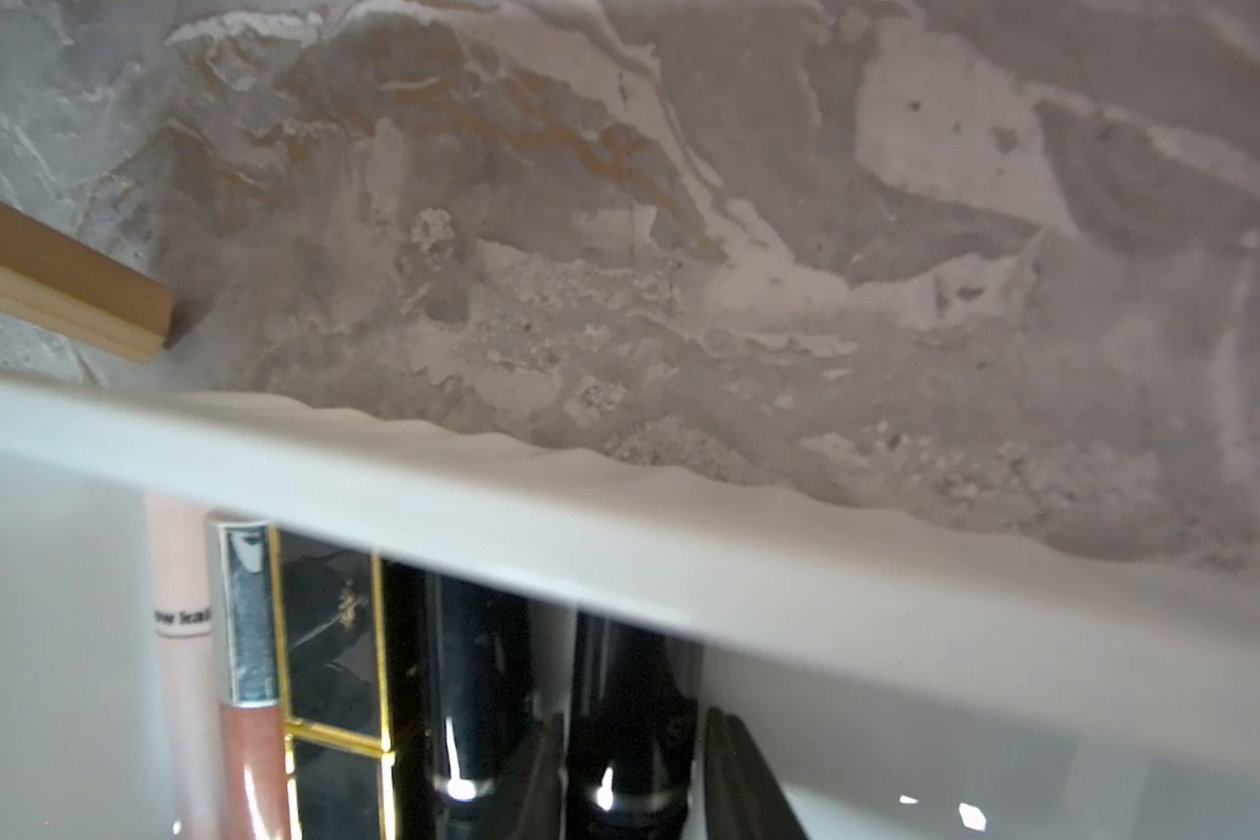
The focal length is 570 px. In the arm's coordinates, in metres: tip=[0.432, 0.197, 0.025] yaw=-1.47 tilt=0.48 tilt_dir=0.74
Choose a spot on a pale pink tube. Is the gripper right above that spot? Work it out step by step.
Pale pink tube: pixel (181, 631)
Spot straight below the gripper: (671, 757)
Error right in the picture ~ -0.098 m
Error up in the picture ~ 0.011 m
Picture right, in the arm's axes = (cos(yaw), sin(yaw)) = (cos(-1.47), sin(-1.47)) = (0.101, -0.995)
Picture up, in the arm's axes = (-sin(yaw), cos(yaw)) = (0.995, 0.101)
Move = error right * picture right + error up * picture up = -0.098 * (0.101, -0.995) + 0.011 * (0.995, 0.101) = (0.001, 0.099) m
New position = tip + move = (0.432, 0.197) + (0.001, 0.099) = (0.433, 0.296) m
Distance to move = sqrt(0.001**2 + 0.099**2) = 0.099 m
Lined up (within 0.02 m)? 0.099 >= 0.02, so no
